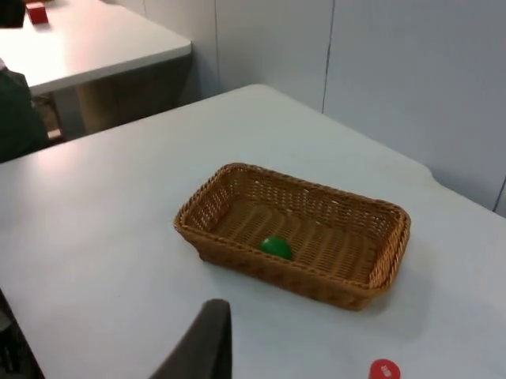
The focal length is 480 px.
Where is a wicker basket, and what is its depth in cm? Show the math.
Position in the image: (346, 238)
Opposite edges: (187, 203), (399, 265)
Size in pixels = sqrt((399 - 187)^2 + (265 - 203)^2) = 221 px
Physical size: about 29.4 cm
Distance = focal length * physical size / size in pixels = 480 * 29.4 / 221 = 63.9 cm
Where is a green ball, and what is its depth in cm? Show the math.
Position in the image: (277, 246)
Opposite edges: (262, 242), (291, 251)
Size in pixels = sqrt((291 - 262)^2 + (251 - 242)^2) = 30 px
Physical size: about 4.1 cm
Distance = focal length * physical size / size in pixels = 480 * 4.1 / 30 = 65.6 cm
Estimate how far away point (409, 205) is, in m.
0.788
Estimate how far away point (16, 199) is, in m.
0.795
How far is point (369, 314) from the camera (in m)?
0.607
